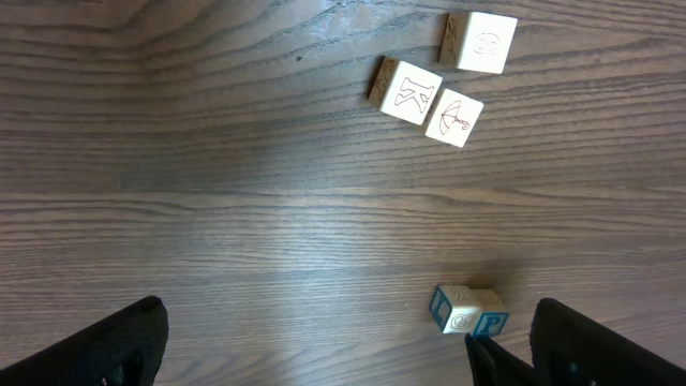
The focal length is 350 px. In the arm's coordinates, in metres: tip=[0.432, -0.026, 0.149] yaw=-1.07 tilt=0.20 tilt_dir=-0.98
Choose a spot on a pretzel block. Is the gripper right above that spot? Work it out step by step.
Pretzel block: at (456, 309)
Spot straight below the gripper: (297, 147)
Gap right in the picture ≈ 0.124 m
Gap up in the picture ≈ -0.138 m
Picture right, in the arm's axes = (cos(yaw), sin(yaw)) = (cos(-1.07), sin(-1.07)) = (0.480, -0.877)
Picture up, in the arm's axes = (-sin(yaw), cos(yaw)) = (0.877, 0.480)
Move = gap right × picture right + gap up × picture up = 0.124 × (0.480, -0.877) + (-0.138) × (0.877, 0.480) = (-0.062, -0.175) m
Target = tip + move = (0.432, -0.026) + (-0.062, -0.175) = (0.370, -0.201) m
Length of the move = √((-0.062)² + (-0.175)²) = 0.186 m
Lined up (within 0.02 m)? 0.186 ≥ 0.02, so no
